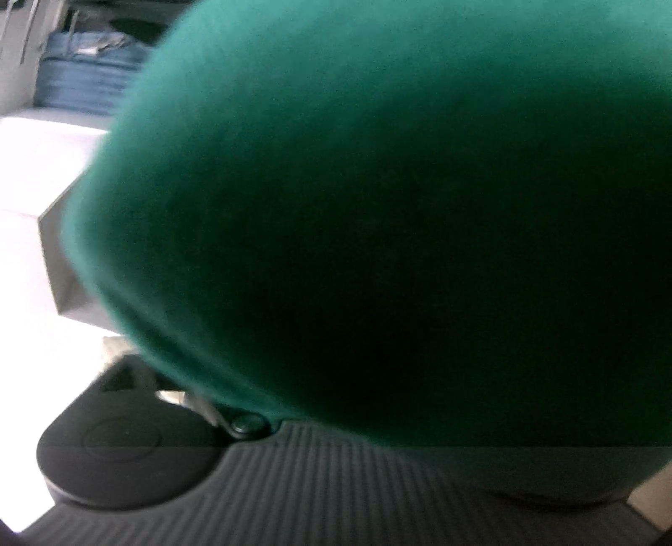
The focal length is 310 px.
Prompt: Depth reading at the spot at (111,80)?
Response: 121.0 cm

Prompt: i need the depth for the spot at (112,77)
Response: 120.3 cm

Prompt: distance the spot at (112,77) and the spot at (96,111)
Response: 22.4 cm

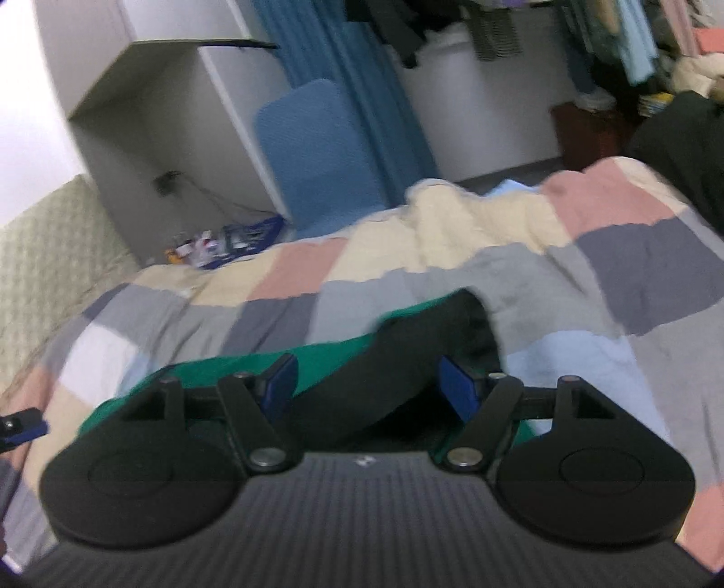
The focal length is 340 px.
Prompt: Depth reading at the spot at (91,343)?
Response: 49.1 cm

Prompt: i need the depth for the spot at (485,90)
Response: 180.0 cm

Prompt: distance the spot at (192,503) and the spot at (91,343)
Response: 69.3 cm

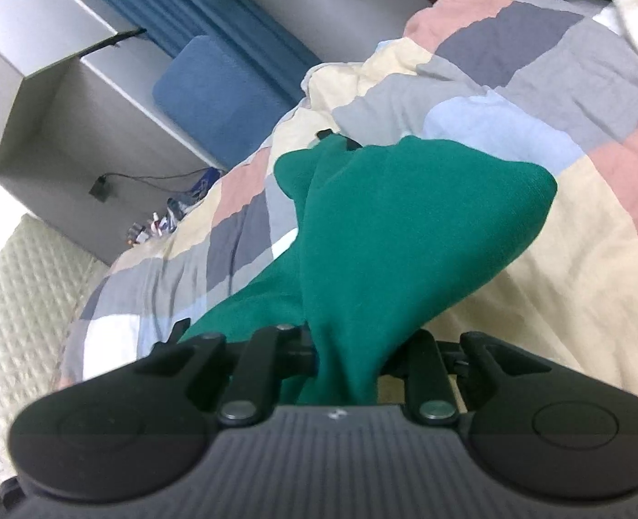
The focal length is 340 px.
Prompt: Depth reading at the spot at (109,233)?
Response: 129.9 cm

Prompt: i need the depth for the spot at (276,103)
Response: 128.1 cm

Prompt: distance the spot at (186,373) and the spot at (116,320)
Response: 69.8 cm

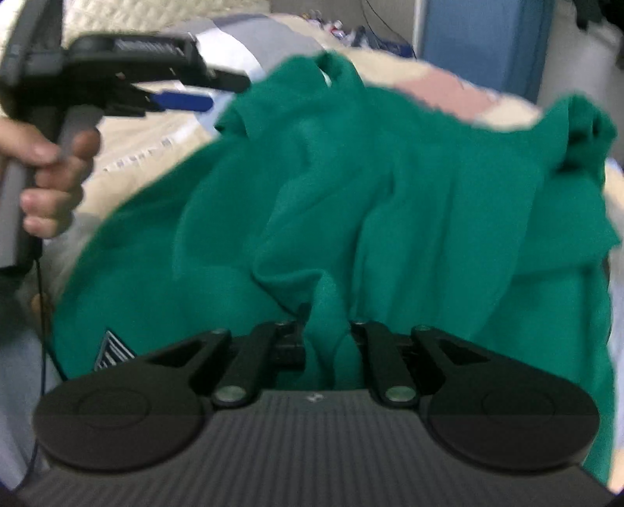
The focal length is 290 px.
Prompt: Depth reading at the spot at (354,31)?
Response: 109.4 cm

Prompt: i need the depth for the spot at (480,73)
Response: 89.9 cm

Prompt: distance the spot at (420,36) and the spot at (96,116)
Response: 130.5 cm

